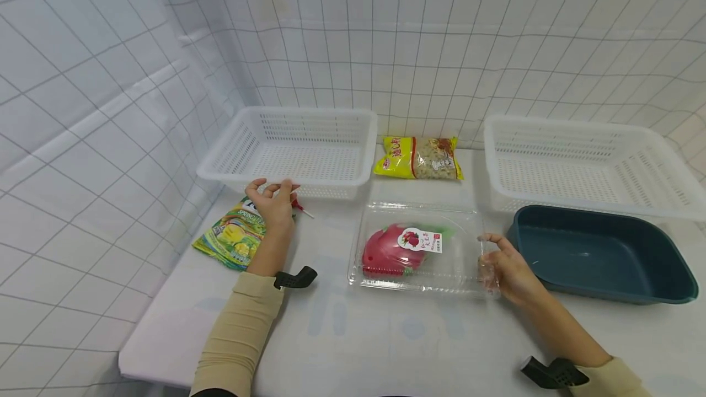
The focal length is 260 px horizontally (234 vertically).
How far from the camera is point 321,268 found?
488mm

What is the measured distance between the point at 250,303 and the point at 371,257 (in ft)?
0.61

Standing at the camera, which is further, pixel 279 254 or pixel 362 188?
pixel 362 188

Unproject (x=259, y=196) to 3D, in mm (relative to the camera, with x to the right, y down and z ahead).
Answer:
(-178, -4, 449)

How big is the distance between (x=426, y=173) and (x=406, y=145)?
0.09m

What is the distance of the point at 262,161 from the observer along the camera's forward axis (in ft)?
2.16

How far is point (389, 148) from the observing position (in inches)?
25.21

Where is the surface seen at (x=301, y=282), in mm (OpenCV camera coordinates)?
(-98, 146, 415)

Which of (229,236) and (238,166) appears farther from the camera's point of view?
(238,166)

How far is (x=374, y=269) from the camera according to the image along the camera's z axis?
0.42 metres

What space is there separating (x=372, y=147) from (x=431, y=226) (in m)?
0.23

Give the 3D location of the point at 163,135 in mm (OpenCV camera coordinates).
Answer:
(-309, -108, 406)

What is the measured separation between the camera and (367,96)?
0.61m

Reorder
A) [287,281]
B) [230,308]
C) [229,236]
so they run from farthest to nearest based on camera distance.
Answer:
[229,236]
[287,281]
[230,308]

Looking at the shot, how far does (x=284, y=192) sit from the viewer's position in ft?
1.51

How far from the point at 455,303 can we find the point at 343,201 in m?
0.30

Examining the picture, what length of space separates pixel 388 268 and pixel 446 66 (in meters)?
0.45

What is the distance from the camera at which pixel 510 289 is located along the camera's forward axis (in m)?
0.40

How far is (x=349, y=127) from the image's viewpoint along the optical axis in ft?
2.20

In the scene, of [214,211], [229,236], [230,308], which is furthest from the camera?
[214,211]

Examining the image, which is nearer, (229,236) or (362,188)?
(229,236)

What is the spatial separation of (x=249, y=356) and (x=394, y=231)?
0.916ft

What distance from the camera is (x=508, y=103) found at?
583mm
